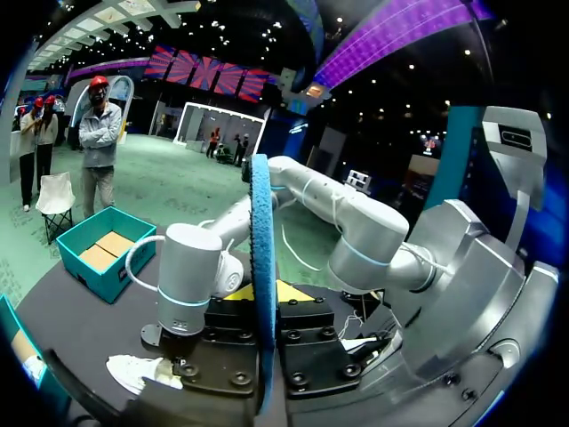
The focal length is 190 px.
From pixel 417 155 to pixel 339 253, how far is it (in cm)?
518.1

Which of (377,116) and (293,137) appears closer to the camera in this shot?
(377,116)

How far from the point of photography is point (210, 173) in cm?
517.4

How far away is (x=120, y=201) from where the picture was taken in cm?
224.0

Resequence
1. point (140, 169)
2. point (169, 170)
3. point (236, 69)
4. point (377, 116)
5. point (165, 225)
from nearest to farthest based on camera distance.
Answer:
point (165, 225) → point (140, 169) → point (169, 170) → point (377, 116) → point (236, 69)

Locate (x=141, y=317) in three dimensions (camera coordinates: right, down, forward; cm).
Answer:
(-43.9, 33.7, 41.9)

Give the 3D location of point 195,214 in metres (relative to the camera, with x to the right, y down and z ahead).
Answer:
(-1.326, 0.031, 2.828)

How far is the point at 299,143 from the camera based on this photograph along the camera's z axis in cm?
638.3

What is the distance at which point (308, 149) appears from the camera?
632.5 centimetres

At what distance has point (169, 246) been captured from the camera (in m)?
0.239

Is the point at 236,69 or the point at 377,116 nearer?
the point at 377,116

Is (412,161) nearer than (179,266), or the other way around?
(179,266)

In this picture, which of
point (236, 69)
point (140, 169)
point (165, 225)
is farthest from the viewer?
point (236, 69)

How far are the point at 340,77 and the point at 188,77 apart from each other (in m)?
5.482

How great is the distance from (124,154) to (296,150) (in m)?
5.907

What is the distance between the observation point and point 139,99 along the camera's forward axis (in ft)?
16.230

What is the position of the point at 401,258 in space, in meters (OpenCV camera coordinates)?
(0.268, 0.099, 0.336)

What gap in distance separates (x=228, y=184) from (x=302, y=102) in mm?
4028

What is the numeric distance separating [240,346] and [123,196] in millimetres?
3509

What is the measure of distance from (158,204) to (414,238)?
324.7 centimetres

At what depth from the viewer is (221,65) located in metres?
5.186

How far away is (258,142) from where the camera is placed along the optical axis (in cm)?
657.1

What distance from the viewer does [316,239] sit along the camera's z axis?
3.494 meters
